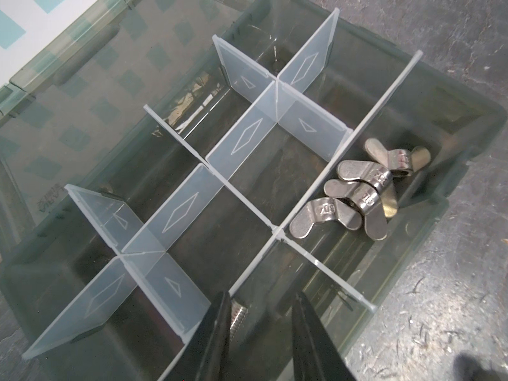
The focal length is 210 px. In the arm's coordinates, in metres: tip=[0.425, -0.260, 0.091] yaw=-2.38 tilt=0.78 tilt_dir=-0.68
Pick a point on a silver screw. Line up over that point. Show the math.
Silver screw: at (239, 312)
Going straight down, the gripper lands at: (269, 285)
Offset right in the image: about -0.022 m
Offset up in the image: about -0.018 m
Image right, in the arm's axes = (cos(yaw), sin(yaw)) = (cos(-2.38), sin(-2.38)) = (-0.724, -0.690)
Image up, in the arm's axes = (-sin(yaw), cos(yaw)) = (0.690, -0.724)
Move = offset right * image right + offset up * image up = -0.022 * (-0.724, -0.690) + (-0.018) * (0.690, -0.724) = (0.004, 0.028) m
Goal = tip + move = (0.425, -0.260) + (0.004, 0.028) = (0.429, -0.232) m
Length of the move = sqrt(0.004^2 + 0.028^2) = 0.028 m
Lined up to begin with (within 0.02 m)? 0.028 >= 0.02, so no
